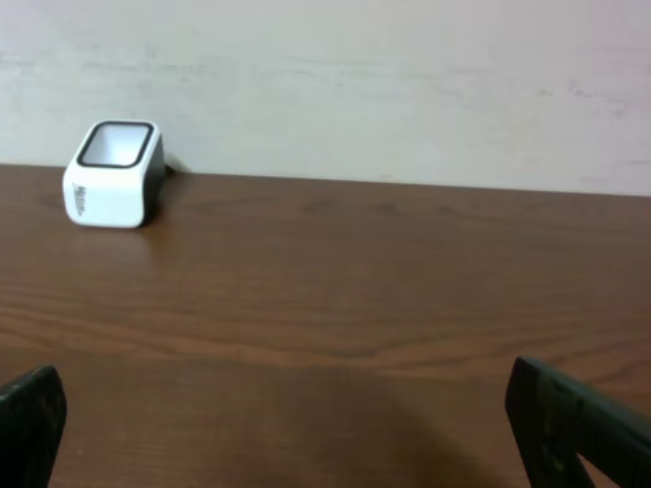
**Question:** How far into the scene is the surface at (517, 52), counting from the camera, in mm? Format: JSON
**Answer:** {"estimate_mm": 514}

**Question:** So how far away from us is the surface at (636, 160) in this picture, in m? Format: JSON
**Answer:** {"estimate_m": 0.581}

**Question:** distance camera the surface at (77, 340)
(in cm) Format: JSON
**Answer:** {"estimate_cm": 31.9}

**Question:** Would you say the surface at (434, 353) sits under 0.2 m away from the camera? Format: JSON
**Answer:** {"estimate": false}

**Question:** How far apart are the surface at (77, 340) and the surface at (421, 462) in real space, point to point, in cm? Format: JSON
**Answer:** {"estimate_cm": 25.7}

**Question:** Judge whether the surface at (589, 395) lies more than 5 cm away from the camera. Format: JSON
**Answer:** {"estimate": true}

